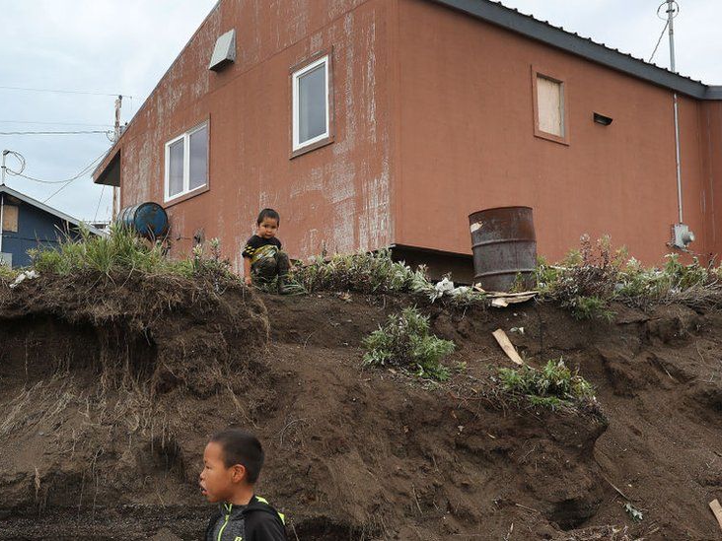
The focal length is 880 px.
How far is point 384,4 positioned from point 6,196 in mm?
14685

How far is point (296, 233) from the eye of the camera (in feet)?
39.2

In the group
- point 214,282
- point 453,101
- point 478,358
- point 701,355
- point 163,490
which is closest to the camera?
point 163,490

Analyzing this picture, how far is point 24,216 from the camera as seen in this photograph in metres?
22.5

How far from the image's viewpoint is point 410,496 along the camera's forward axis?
18.5 feet

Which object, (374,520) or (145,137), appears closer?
(374,520)

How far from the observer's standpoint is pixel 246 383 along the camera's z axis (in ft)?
19.1

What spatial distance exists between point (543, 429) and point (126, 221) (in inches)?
370

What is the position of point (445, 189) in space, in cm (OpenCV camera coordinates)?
(106, -102, 1105)

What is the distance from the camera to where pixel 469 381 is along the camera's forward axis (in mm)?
6577

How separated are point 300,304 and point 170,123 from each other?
9.07 m

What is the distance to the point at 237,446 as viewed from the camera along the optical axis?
3.71 m

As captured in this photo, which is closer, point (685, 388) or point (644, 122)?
point (685, 388)

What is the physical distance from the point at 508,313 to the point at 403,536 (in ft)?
10.5

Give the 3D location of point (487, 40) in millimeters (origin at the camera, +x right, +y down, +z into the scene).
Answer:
(1702, -3093, 11875)

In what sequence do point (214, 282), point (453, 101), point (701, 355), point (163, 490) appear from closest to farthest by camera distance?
point (163, 490) < point (214, 282) < point (701, 355) < point (453, 101)

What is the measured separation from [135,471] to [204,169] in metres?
9.66

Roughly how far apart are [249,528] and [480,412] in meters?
3.07

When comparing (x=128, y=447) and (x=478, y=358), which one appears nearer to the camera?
(x=128, y=447)

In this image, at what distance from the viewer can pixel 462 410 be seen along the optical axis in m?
6.27

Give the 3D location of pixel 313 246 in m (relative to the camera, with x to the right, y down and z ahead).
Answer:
(-0.64, -0.32, 11.66)

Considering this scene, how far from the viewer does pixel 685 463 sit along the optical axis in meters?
7.09

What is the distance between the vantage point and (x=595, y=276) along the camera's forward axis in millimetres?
8372
